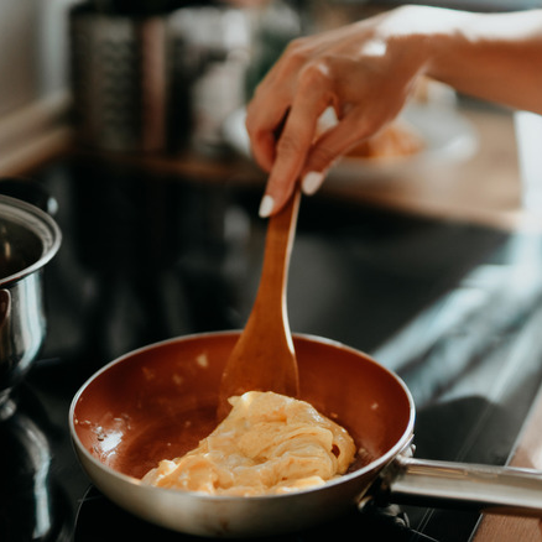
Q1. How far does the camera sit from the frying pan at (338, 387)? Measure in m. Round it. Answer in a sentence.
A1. It's about 0.91 m away.

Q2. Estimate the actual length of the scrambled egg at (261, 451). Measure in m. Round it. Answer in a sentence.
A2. My estimate is 0.12 m.

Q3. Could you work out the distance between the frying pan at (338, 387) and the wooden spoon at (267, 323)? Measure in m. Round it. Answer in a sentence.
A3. It comes to 0.06 m.

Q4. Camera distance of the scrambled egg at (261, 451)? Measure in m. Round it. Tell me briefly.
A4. Around 0.82 m.

